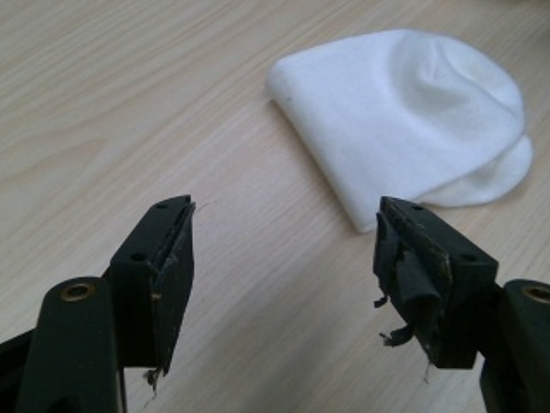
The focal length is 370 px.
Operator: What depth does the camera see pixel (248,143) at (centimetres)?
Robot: approx. 16.6 cm
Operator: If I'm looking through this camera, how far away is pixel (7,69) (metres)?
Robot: approx. 0.190 m
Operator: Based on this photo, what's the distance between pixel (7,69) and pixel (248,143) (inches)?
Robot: approx. 5.5 in
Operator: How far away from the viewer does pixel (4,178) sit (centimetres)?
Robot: approx. 15.6 cm
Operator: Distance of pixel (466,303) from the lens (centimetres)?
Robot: approx. 7.3 cm
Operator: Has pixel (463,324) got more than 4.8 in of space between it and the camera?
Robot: no
